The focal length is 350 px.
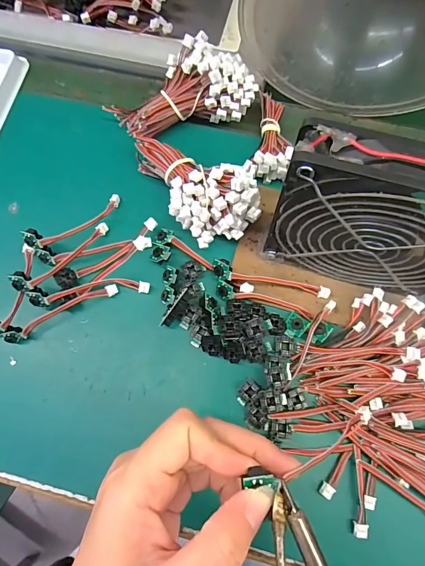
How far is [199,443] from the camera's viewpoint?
0.506ft

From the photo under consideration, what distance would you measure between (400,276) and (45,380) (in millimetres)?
258

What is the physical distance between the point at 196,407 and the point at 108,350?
7.7 cm

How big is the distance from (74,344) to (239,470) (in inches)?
6.31

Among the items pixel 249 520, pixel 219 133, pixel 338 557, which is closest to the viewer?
pixel 249 520

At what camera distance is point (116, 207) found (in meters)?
0.288

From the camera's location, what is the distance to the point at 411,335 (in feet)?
0.812

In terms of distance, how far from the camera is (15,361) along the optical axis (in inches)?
10.17

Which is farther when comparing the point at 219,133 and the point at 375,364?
the point at 219,133

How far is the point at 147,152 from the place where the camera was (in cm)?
28.1

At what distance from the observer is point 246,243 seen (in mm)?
278

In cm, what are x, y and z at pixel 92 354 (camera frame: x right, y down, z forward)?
(-8.9, 5.3, 25.8)

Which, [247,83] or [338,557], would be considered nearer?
[338,557]

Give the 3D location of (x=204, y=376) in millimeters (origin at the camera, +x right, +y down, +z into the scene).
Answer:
(-6, 67, 251)

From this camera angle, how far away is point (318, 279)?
0.879ft

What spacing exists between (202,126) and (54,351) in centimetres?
22.7

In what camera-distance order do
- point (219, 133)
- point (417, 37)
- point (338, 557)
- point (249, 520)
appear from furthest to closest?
point (219, 133) > point (417, 37) > point (338, 557) > point (249, 520)

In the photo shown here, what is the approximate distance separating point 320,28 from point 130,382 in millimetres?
314

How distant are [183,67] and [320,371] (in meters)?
0.252

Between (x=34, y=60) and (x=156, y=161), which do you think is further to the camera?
(x=34, y=60)

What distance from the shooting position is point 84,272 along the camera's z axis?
10.84 inches

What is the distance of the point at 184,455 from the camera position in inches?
6.03

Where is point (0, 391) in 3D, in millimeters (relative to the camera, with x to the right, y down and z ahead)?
(-153, 78, 252)
